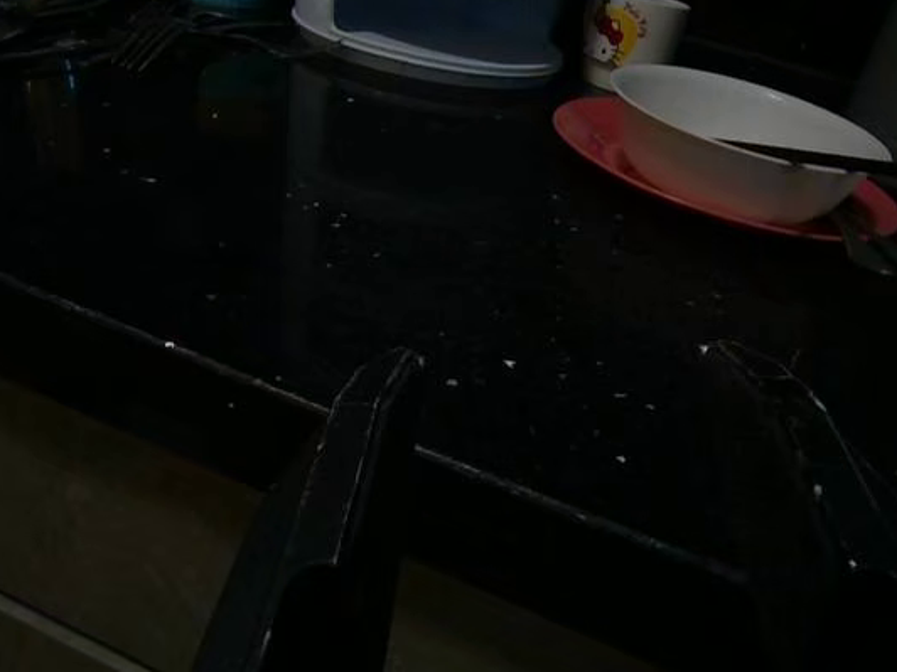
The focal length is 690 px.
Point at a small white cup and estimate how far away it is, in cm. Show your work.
Location: (629, 24)
Opposite edges: (585, 30), (673, 52)
Span in the image = sqrt((673 - 585)**2 + (52 - 30)**2) = 91 px
Real span ~ 8.0 cm
Distance = focal length * real span / span in the image = 690 * 8.0 / 91 = 60.7 cm
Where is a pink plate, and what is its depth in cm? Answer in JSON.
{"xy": [589, 123], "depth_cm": 46.0}
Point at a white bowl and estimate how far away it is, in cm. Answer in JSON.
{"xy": [678, 108], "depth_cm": 47.1}
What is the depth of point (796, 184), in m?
0.354
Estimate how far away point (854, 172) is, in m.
0.356
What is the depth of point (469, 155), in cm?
40.2
